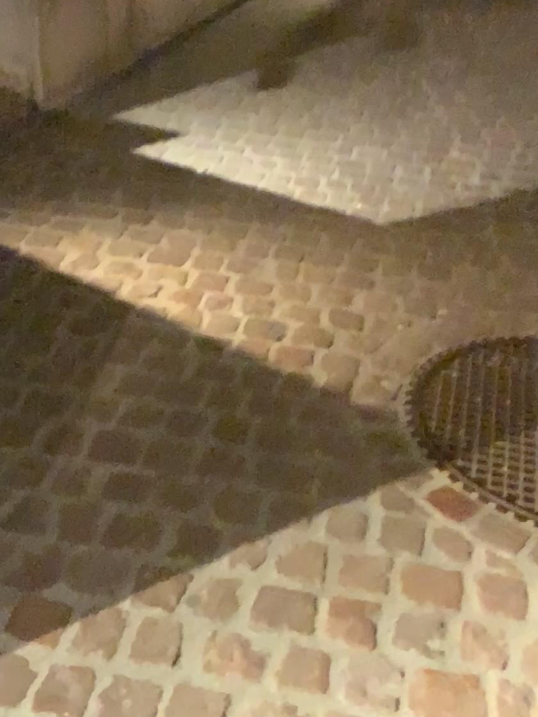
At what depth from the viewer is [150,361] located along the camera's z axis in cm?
231

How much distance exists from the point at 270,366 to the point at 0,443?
62 cm

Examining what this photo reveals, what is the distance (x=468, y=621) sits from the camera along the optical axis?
1.71 metres

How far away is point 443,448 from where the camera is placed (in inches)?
82.5

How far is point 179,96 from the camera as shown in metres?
3.93

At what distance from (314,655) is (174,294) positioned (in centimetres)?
117

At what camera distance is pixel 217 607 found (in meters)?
1.72

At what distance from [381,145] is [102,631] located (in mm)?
2388

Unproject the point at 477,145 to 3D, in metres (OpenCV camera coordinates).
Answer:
(0.75, -0.76, 3.63)

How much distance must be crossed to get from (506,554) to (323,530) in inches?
12.8

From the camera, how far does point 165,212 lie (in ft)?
9.95

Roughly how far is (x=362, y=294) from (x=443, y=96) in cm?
160

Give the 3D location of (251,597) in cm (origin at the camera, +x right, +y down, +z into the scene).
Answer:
(-3, 40, 174)

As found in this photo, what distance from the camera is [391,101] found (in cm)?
388

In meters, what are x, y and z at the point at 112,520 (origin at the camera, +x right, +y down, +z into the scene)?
(-0.28, 0.29, 1.88)

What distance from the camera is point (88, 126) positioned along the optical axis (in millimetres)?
3679

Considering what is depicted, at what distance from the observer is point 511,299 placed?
2653mm
